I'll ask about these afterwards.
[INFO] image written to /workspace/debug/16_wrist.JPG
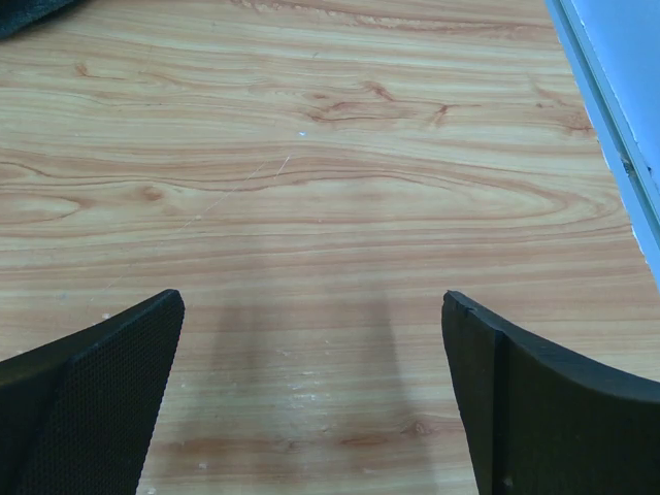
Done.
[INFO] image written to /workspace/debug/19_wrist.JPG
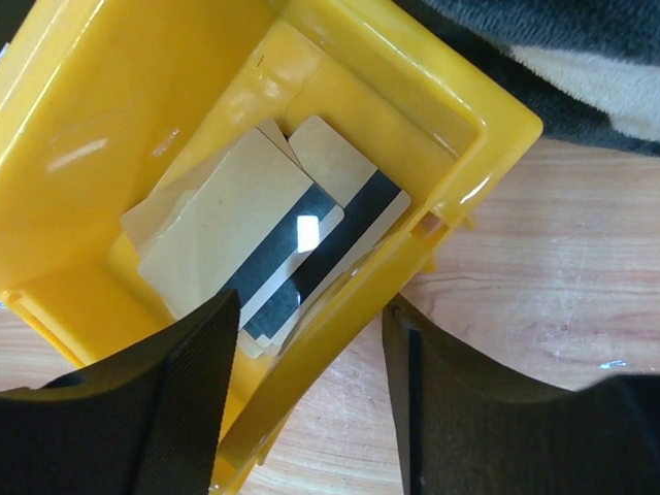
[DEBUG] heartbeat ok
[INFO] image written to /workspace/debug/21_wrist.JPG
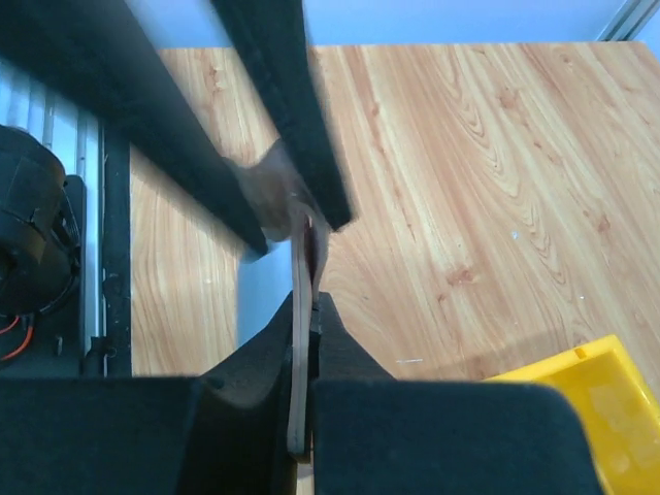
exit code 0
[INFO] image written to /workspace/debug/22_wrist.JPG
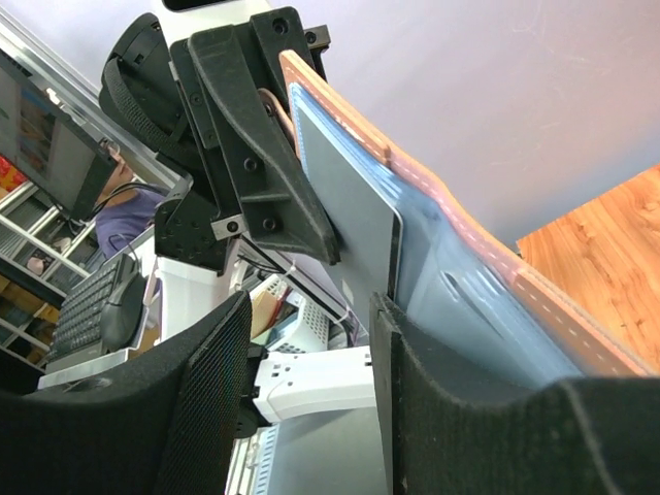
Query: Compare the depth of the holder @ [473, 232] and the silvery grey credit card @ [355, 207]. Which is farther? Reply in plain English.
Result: That's the silvery grey credit card.
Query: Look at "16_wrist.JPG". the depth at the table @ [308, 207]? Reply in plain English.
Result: Depth: 21.7 cm.
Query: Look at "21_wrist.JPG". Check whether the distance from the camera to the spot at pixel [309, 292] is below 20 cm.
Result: yes
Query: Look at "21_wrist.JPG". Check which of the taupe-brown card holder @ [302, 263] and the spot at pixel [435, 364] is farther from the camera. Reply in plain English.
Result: The spot at pixel [435, 364] is the more distant one.
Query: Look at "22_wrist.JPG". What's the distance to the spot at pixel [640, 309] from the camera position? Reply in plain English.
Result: Estimated at 47.0 cm.
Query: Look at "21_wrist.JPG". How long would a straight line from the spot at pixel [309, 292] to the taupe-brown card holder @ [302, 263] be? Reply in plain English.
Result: Roughly 0.7 cm.
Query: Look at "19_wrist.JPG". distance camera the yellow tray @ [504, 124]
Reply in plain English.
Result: The depth is 9.8 cm.
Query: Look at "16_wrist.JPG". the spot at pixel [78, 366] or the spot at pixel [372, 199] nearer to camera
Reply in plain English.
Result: The spot at pixel [78, 366] is the nearer one.
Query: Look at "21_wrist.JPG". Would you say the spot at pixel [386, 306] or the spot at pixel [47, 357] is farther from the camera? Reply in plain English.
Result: The spot at pixel [386, 306], I'd say.
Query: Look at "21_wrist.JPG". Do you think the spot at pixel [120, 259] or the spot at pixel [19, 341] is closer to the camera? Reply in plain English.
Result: the spot at pixel [19, 341]
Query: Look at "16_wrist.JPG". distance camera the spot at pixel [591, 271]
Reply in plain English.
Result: I'd estimate 23.2 cm.
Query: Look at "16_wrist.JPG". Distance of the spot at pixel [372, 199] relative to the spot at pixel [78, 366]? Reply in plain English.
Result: Around 16.3 cm.
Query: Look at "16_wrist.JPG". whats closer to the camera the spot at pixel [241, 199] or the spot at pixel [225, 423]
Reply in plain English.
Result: Closer: the spot at pixel [225, 423]
